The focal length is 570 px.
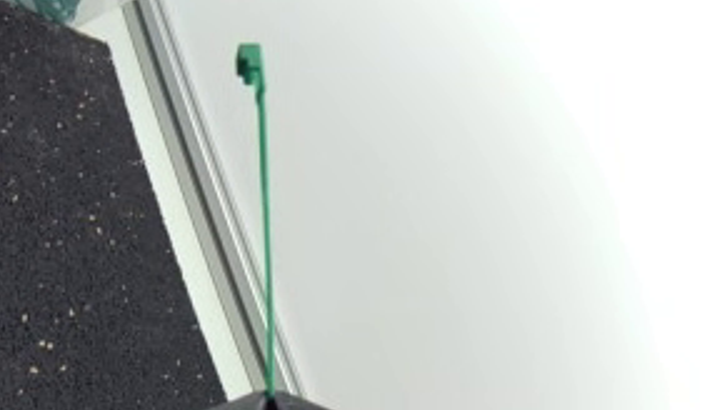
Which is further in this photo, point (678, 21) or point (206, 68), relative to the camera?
point (206, 68)

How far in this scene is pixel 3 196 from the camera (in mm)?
306

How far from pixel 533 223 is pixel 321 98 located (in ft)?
0.849

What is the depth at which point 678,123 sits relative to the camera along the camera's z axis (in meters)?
0.531

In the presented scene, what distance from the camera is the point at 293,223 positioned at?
1.990ft

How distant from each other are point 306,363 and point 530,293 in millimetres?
250

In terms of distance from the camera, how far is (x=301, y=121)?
0.611m

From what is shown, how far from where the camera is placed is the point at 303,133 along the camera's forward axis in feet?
2.002

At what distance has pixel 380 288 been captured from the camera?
23.04 inches

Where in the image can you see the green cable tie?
(266,208)

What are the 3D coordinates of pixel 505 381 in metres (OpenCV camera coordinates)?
(0.151, 0.177, 0.554)

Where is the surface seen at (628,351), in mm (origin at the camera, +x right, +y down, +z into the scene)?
(279, 143, 530)

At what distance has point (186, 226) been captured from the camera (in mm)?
560

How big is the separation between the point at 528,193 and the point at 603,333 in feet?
0.533

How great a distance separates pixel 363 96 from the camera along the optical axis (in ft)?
1.967

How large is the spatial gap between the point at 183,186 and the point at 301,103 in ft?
0.510

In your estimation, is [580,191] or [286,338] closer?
[580,191]
